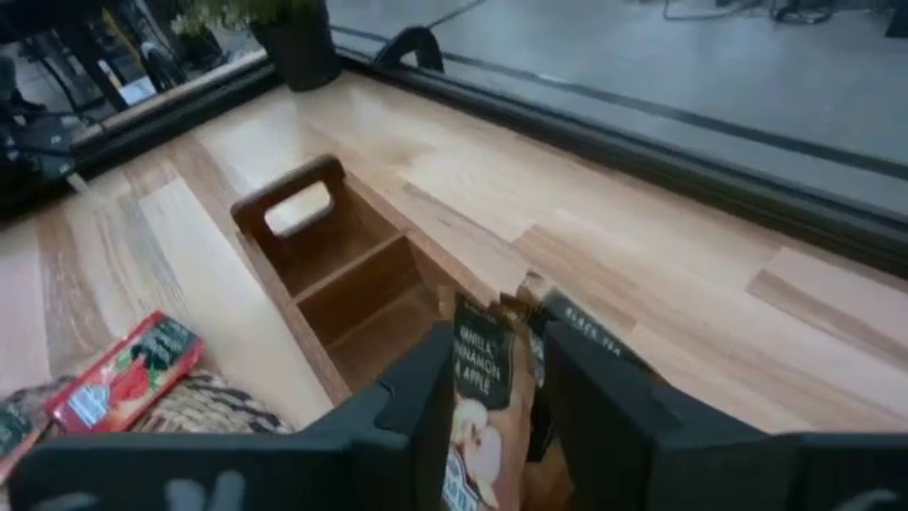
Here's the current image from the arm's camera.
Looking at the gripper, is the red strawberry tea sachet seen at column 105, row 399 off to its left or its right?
Left.

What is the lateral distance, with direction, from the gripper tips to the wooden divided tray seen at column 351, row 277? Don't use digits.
Left six centimetres.

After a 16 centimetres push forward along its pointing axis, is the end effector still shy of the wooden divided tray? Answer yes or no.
No.

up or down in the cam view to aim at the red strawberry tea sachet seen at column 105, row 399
Down.

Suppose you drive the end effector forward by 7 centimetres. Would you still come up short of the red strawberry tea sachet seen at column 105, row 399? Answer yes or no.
Yes.

